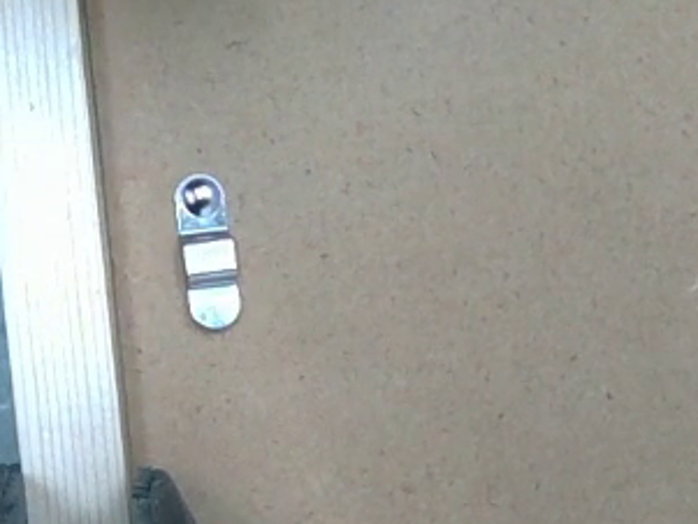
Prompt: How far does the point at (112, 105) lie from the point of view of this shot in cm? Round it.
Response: About 17 centimeters.

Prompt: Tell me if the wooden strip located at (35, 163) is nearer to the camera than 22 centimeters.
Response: Yes.

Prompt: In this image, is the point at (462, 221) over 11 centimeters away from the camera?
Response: Yes.

